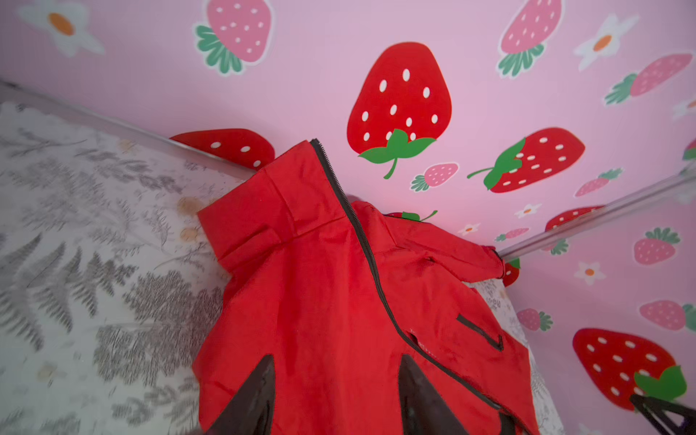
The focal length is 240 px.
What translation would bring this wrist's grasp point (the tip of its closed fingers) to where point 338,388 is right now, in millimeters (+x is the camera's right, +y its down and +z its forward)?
(-3, 105, 148)

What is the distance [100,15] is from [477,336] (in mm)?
730

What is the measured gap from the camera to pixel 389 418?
1.047 ft

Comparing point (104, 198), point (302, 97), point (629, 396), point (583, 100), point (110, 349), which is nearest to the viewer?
point (110, 349)

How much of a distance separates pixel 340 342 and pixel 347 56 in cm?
31.9

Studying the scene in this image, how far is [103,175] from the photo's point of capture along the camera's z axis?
0.279 meters

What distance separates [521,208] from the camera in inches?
25.18

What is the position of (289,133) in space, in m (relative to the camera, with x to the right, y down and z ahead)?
(-0.083, -0.130, 0.382)

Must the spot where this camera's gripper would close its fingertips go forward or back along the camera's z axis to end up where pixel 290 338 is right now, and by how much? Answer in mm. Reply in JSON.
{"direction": "forward", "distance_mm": 165}

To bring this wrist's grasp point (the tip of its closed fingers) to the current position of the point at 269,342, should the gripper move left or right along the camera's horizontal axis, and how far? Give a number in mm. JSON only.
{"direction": "left", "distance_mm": 78}

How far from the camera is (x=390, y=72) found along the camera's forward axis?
32.7cm

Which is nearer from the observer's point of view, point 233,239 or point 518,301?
point 233,239

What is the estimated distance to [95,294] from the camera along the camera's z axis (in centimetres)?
23.2

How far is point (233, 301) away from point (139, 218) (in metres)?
0.151

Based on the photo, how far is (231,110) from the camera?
1.113ft

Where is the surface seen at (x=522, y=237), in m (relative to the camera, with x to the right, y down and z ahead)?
(0.578, 0.047, 0.778)

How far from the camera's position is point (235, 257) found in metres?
0.277

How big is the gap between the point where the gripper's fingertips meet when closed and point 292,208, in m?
0.194

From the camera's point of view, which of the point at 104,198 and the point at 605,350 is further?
the point at 605,350

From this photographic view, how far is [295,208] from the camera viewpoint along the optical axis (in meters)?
0.270

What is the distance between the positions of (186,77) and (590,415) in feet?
3.565

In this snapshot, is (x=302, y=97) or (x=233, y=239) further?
(x=302, y=97)

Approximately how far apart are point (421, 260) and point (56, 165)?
21.30 inches

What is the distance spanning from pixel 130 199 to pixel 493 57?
48.8 centimetres

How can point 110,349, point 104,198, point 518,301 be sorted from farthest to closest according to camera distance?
point 518,301 > point 104,198 > point 110,349

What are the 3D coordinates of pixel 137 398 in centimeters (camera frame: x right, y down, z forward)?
(-18.3, 14.8, 21.8)

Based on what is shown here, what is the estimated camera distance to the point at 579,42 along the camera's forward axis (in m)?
0.324
